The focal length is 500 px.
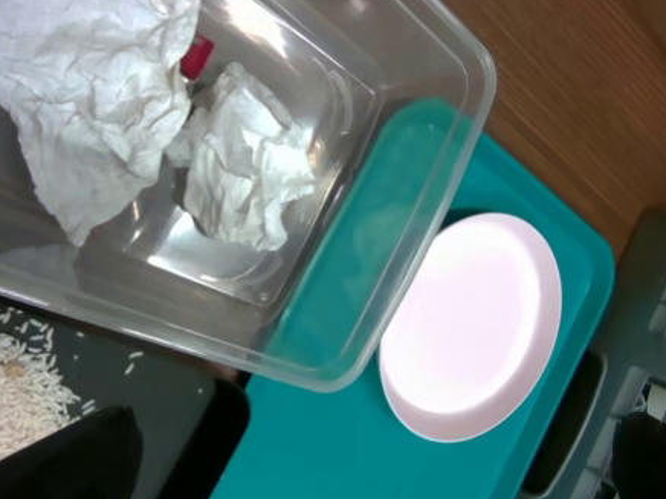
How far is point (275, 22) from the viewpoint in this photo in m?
0.294

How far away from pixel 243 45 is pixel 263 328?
0.172 m

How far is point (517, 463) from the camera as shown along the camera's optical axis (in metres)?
0.452

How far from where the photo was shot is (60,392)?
0.281 m

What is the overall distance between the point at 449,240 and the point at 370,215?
3.68 inches

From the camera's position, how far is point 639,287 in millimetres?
460

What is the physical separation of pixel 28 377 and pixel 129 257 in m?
0.080

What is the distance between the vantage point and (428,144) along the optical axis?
10.73 inches

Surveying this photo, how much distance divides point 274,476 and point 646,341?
1.158 ft

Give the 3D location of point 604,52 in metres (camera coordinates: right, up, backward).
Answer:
(0.245, 0.178, -0.427)

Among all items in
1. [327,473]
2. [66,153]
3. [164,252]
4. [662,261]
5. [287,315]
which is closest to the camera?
[66,153]

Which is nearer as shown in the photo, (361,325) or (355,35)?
(361,325)

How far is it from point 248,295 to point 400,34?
0.177 metres

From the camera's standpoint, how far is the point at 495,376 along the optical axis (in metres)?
0.430

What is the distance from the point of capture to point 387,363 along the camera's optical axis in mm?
373

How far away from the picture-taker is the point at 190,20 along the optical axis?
0.241m

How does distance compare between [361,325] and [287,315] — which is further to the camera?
[287,315]

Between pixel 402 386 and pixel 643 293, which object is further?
pixel 643 293

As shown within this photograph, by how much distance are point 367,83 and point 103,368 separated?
9.20 inches

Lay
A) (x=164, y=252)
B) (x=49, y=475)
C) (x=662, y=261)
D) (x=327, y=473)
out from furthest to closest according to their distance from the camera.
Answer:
1. (x=662, y=261)
2. (x=327, y=473)
3. (x=164, y=252)
4. (x=49, y=475)

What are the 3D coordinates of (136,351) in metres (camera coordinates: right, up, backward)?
(-0.112, -0.059, -0.296)

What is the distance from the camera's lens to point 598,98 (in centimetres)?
43.3

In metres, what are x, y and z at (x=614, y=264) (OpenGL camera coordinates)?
(0.291, -0.016, -0.486)
